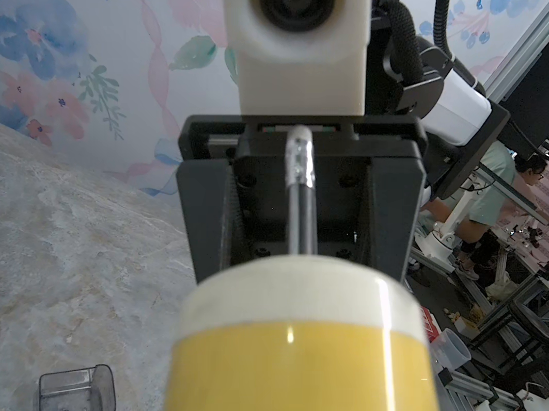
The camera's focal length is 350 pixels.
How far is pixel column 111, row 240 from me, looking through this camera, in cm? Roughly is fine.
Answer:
54cm
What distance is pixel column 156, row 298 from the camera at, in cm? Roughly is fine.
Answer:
50cm
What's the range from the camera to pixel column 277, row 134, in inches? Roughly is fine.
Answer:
5in
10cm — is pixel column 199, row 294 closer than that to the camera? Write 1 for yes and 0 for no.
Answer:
1
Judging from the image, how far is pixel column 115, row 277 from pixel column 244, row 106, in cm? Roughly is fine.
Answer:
43cm
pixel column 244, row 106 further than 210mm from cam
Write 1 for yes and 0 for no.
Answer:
0
